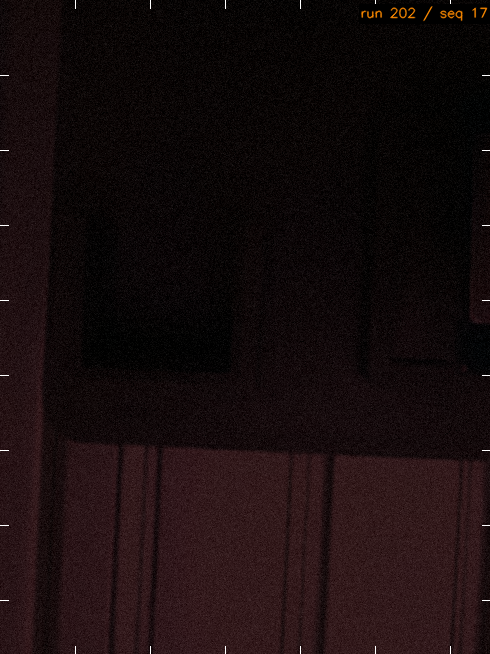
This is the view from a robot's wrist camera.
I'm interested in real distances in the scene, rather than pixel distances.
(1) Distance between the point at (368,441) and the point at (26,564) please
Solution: Somewhere around 3.3 inches.
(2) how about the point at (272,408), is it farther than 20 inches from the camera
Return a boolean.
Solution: false
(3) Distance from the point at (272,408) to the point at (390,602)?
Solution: About 2.1 inches, straight-line.
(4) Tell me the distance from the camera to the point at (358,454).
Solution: About 8.8 inches.
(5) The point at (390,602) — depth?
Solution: Depth: 9.1 inches.
